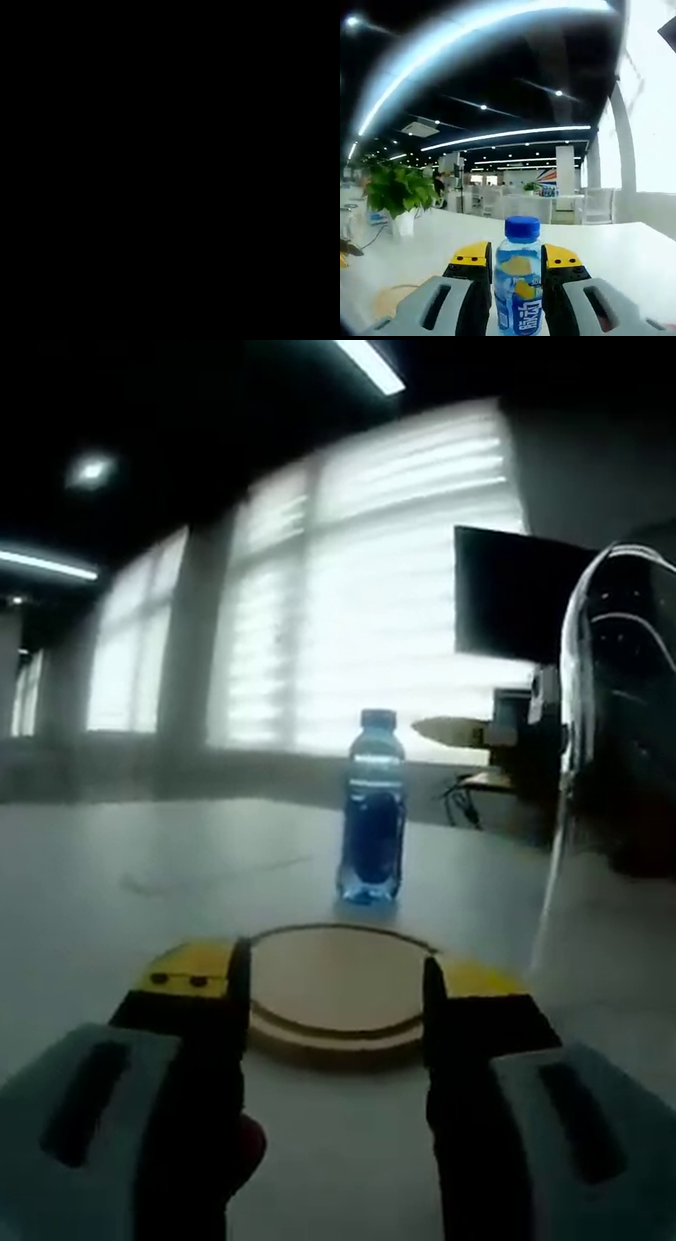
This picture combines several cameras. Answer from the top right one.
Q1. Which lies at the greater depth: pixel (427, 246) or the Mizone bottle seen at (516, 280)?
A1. Pixel (427, 246).

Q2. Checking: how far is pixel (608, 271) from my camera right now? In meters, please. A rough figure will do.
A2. 0.26 meters.

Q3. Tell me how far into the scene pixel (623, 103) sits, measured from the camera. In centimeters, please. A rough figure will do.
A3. 158 centimeters.

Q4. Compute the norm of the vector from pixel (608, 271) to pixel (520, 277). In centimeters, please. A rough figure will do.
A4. 34 centimeters.

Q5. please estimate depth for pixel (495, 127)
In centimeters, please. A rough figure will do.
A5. 400 centimeters.

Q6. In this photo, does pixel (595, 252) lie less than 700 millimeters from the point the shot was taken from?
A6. Yes.

